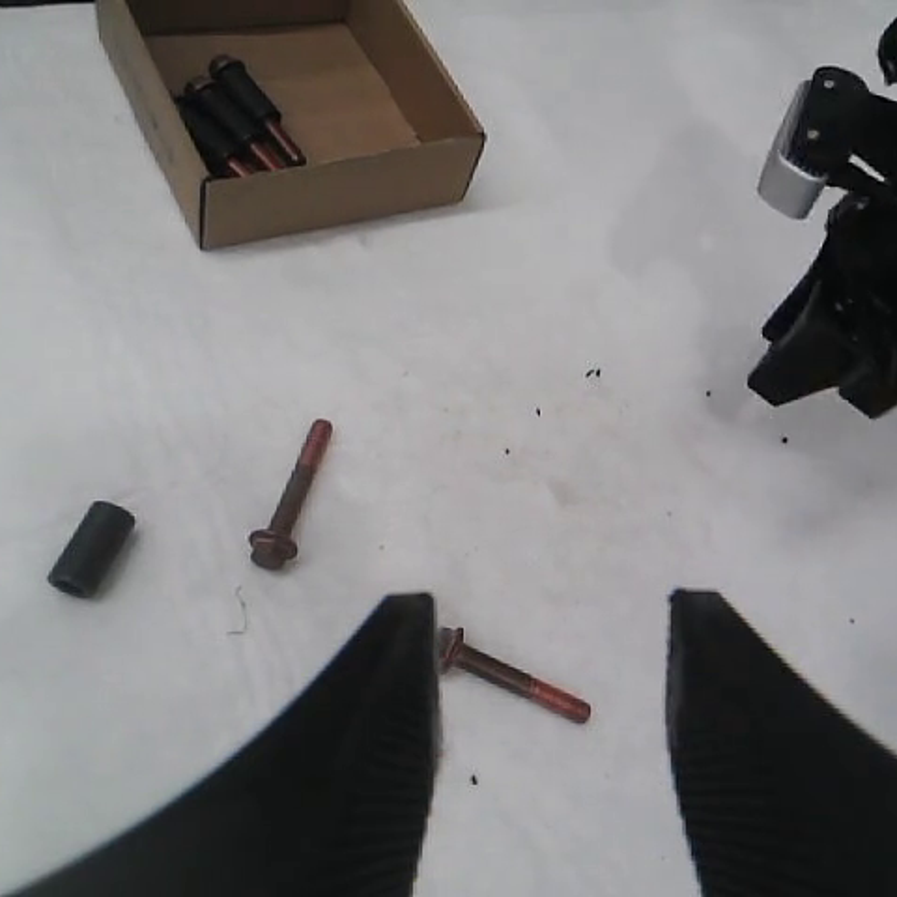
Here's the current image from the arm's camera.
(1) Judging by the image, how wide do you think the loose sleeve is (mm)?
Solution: 18 mm
